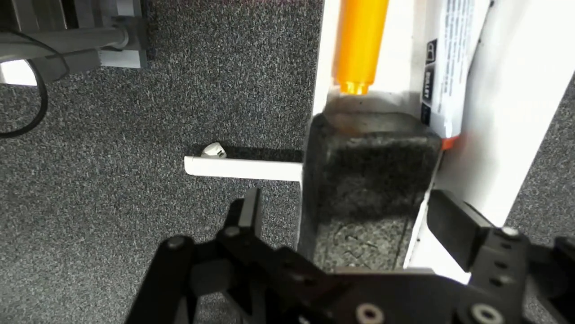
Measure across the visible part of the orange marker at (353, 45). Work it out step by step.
Physical size ≈ 1.9 cm
Edges: (335, 43), (380, 49)
Size in pixels = √((380 - 335)² + (49 - 43)²) = 45 px
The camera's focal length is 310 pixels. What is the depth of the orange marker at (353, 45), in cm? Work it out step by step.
Distance = focal length · physical size / size in pixels = 310 · 1.9 / 45 = 13.1 cm
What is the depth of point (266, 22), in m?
0.846
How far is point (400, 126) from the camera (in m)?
0.130
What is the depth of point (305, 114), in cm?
95.8
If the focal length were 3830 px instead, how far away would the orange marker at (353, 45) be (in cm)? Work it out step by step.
Distance = focal length · physical size / size in pixels = 3830 · 1.9 / 45 = 161.7 cm
